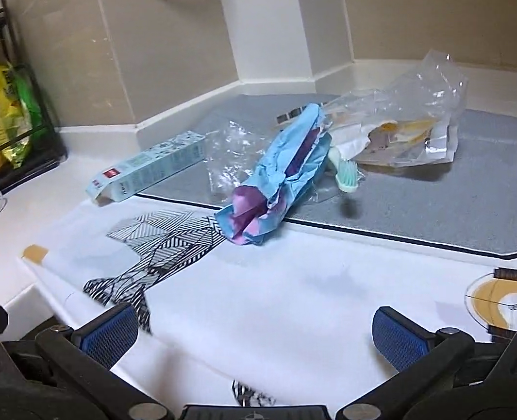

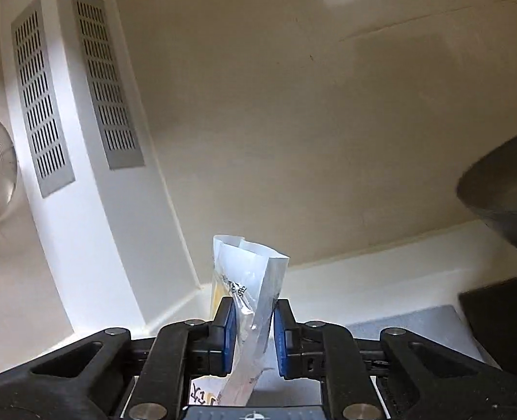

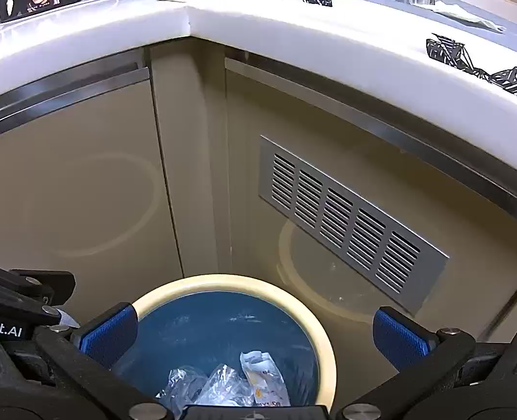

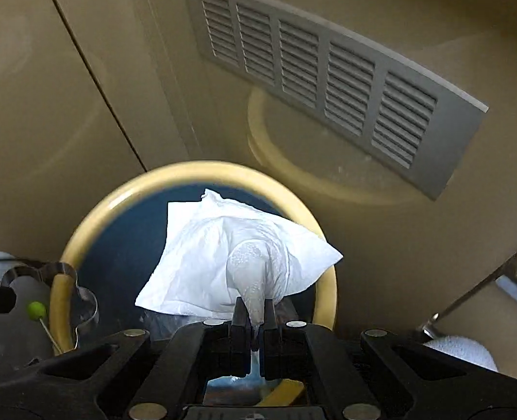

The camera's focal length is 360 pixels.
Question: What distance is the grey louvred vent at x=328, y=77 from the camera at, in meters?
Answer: 0.215

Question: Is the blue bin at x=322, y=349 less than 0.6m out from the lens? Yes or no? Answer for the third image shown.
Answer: yes

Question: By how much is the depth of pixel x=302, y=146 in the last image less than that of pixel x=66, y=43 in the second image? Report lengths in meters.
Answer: 0.118

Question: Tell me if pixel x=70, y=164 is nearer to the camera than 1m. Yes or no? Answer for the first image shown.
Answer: yes

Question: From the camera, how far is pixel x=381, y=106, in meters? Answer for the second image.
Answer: 0.443

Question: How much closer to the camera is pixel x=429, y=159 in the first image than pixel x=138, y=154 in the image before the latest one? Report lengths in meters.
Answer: 0.135

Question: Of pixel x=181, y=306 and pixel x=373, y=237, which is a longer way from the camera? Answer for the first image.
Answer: pixel x=373, y=237

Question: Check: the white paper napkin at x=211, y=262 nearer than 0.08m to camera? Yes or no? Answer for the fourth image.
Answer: no

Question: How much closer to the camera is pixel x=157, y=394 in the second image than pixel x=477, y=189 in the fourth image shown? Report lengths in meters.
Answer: 0.122

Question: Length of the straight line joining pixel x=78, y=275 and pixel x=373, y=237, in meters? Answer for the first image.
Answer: 0.223

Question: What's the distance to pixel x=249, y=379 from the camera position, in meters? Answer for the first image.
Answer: 0.155

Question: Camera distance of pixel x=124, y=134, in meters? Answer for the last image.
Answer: 0.434

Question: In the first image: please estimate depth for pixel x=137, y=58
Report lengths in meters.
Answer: 0.460

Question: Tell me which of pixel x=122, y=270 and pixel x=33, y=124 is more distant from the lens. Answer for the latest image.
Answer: pixel x=122, y=270

